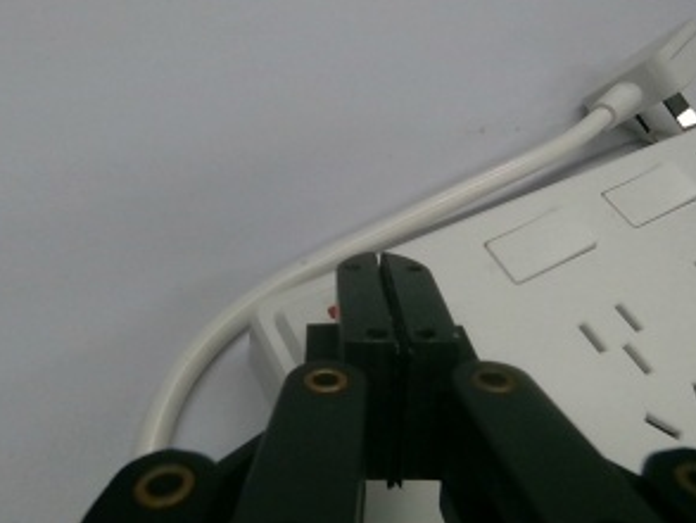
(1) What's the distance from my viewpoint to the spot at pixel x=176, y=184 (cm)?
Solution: It's 16.4 centimeters away.
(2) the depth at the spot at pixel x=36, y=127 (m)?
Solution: It's roughly 0.169 meters from the lens.
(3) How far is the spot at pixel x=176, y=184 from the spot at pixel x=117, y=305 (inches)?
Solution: Best guess: 1.8 inches.
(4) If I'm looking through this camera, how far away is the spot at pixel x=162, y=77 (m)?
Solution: About 0.191 meters from the camera.
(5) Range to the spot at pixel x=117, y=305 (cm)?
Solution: Roughly 13.9 centimeters from the viewpoint.
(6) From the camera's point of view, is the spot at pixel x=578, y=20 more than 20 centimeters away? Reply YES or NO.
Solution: YES.
